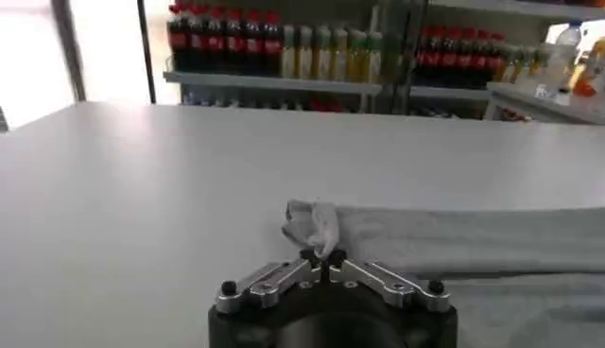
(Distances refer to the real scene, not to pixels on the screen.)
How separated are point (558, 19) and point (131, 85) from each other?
7.801ft

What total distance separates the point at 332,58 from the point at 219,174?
106.9 centimetres

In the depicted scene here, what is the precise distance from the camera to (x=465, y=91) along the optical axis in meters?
1.342

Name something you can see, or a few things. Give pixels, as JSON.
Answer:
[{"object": "grey cloth", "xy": [317, 227]}]

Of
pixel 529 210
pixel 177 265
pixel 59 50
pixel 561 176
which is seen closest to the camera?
pixel 177 265

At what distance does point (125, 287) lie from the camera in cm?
19.3

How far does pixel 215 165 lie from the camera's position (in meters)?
0.351

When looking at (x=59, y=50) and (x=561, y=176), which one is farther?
(x=59, y=50)

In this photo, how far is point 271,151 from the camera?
1.311ft

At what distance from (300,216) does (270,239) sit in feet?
0.100

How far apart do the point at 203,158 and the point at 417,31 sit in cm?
105.0

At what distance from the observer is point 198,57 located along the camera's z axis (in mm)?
1209

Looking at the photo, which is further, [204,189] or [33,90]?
[33,90]

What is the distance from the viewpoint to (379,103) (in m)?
1.369

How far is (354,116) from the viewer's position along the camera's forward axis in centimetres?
58.0

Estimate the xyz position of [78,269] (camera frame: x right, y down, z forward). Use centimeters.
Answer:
(-14.5, 6.2, 20.2)

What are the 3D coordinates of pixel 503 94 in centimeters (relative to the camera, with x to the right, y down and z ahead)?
(73.9, -29.5, 113.3)

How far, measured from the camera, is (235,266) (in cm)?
21.8
